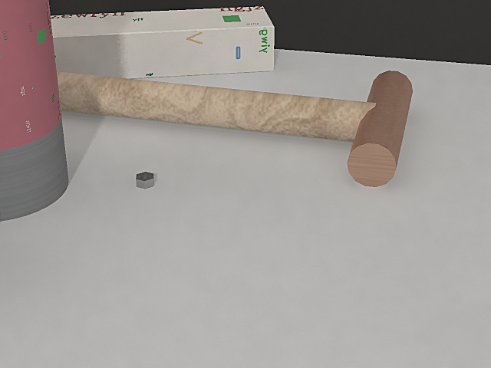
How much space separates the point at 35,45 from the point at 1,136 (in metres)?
0.047

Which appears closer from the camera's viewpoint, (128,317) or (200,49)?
(128,317)

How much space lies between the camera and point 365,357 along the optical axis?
35.2 centimetres

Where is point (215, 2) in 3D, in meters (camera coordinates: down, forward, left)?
(-0.203, 0.969, 0.033)

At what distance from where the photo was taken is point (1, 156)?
42.9 centimetres

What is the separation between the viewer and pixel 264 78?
0.617 m

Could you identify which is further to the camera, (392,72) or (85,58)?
(85,58)

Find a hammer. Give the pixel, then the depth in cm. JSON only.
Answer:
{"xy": [261, 113], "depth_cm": 52.1}

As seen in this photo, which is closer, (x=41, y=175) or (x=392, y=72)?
(x=41, y=175)

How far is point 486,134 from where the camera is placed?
1.759 ft

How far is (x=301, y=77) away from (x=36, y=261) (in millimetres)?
275

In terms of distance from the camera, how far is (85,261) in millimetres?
413

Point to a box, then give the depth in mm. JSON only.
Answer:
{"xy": [165, 43], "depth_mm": 606}

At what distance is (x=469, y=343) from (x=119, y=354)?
145 mm

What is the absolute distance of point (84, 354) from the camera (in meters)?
0.353

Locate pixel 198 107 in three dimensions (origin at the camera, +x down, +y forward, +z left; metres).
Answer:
(-0.047, 0.530, 0.029)

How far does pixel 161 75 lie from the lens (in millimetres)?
617

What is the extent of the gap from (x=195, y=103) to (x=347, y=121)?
94 millimetres

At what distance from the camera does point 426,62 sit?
0.645 meters
